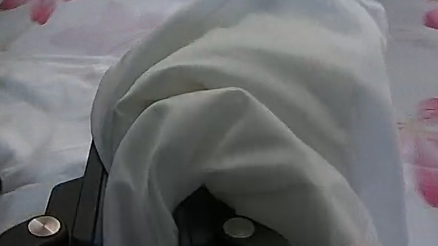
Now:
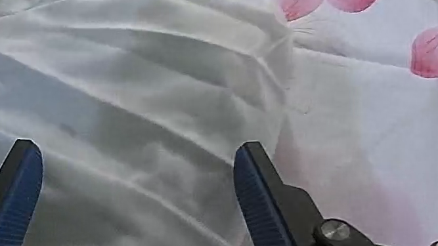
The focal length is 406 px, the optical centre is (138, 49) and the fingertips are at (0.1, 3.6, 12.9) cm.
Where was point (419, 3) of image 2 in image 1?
[370, 92]
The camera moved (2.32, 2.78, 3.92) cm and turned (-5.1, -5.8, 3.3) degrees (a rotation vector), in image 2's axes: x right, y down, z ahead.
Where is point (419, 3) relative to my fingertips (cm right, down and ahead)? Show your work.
Same point in image 1: (370, 92)
Lens distortion: too large to triangulate
Estimated depth: about 21.3 cm
Right of the camera: about 18.0 cm
Down from the camera: about -3.0 cm
Offset = (right, down, depth) - fingertips = (18.0, -3.0, 21.3) - (0.1, 3.6, 12.9) = (17.9, -6.6, 8.4) cm
Between the fingers? no
